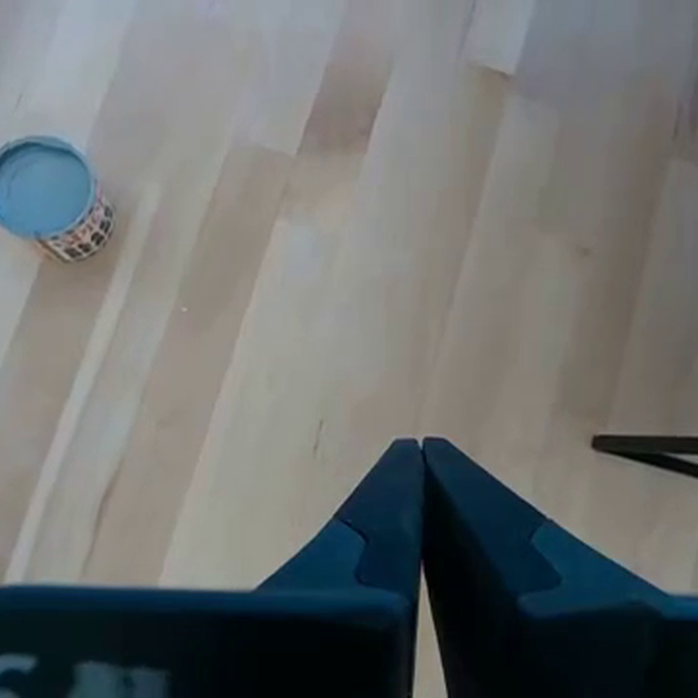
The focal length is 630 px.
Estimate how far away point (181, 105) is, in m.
0.45
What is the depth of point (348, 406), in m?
0.45
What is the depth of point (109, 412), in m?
0.42
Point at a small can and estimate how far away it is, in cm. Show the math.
Location: (43, 194)
Opposite edges: (14, 234), (86, 162)
Apparent span = √((86 − 14)² + (234 − 162)²) = 102 px
Physical span ≈ 6.1 cm
Depth = focal length × physical span / apparent span = 630 × 6.1 / 102 = 37.7 cm
